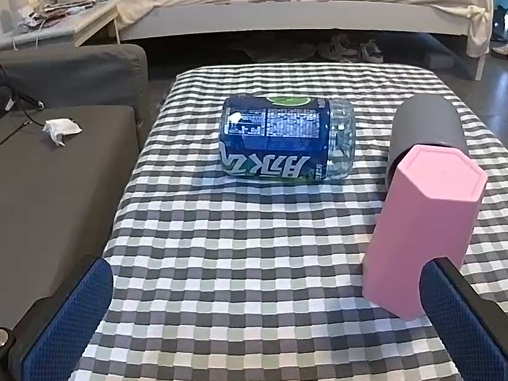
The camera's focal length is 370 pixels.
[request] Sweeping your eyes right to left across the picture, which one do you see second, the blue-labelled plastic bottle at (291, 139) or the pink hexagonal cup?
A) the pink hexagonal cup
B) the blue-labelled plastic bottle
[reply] B)
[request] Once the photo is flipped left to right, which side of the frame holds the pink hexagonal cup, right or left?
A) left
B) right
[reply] A)
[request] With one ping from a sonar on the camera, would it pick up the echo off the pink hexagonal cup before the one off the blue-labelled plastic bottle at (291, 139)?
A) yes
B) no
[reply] A)
